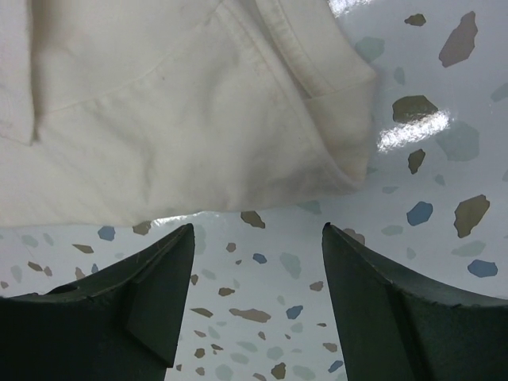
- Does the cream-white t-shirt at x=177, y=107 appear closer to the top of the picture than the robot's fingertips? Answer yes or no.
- Yes.
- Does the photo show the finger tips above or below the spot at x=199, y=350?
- The finger tips appear above the spot at x=199, y=350 in the photo.
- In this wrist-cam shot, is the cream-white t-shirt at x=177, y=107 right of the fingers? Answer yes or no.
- no
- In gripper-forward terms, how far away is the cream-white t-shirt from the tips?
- 7.3 centimeters ahead.
